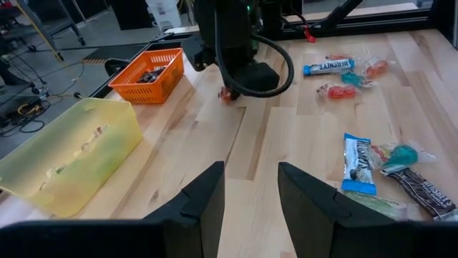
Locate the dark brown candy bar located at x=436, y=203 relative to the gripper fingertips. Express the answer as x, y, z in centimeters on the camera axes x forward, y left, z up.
(11.8, -19.4, -5.3)
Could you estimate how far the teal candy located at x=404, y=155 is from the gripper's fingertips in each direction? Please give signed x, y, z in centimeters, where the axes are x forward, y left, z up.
(16.4, -19.7, -0.9)
